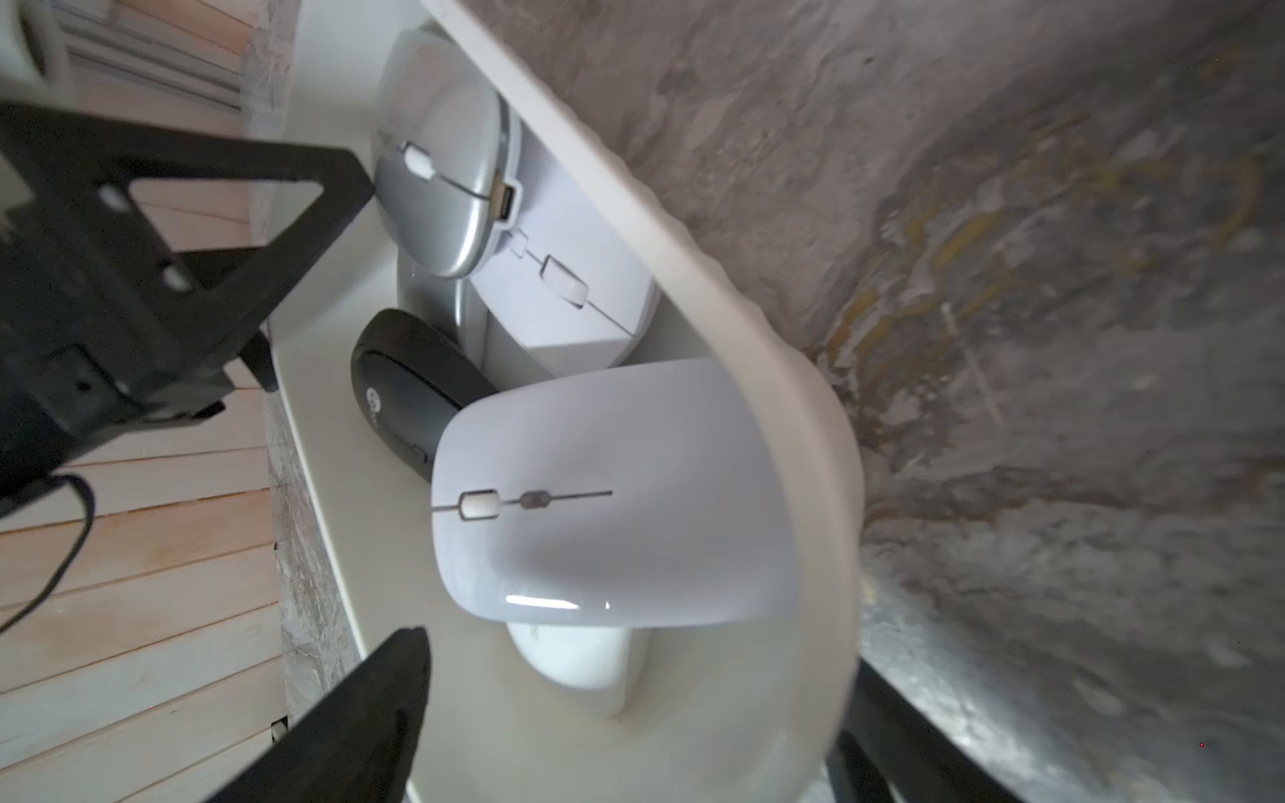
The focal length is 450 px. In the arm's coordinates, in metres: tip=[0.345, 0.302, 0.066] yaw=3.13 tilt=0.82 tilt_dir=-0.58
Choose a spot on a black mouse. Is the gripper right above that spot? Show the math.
Black mouse: at (417, 380)
Going straight down, the gripper lands at: (660, 623)
Offset right in the image ≈ -0.105 m
Offset up in the image ≈ 0.052 m
Image right, in the arm's axes = (cos(yaw), sin(yaw)) = (cos(3.13), sin(3.13)) = (-1.000, 0.012)
Image up, in the arm's axes = (-sin(yaw), cos(yaw)) = (-0.012, -1.000)
Move = offset right × image right + offset up × image up = -0.105 × (-1.000, 0.012) + 0.052 × (-0.012, -1.000) = (0.104, -0.053) m
Target = tip + move = (0.345, 0.302) + (0.104, -0.053) = (0.449, 0.249) m
Length of the move = √(0.104² + (-0.053)²) = 0.117 m
Lined up (within 0.02 m)? 0.117 ≥ 0.02, so no
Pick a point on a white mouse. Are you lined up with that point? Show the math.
White mouse: at (564, 286)
Going straight down, the gripper lands at: (660, 623)
Offset right in the image ≈ -0.049 m
Offset up in the image ≈ 0.080 m
Image right, in the arm's axes = (cos(yaw), sin(yaw)) = (cos(3.13), sin(3.13)) = (-1.000, 0.012)
Image up, in the arm's axes = (-sin(yaw), cos(yaw)) = (-0.012, -1.000)
Move = offset right × image right + offset up × image up = -0.049 × (-1.000, 0.012) + 0.080 × (-0.012, -1.000) = (0.048, -0.081) m
Target = tip + move = (0.345, 0.302) + (0.048, -0.081) = (0.393, 0.221) m
Length of the move = √(0.048² + (-0.081)²) = 0.094 m
Lined up (within 0.02 m)? 0.094 ≥ 0.02, so no
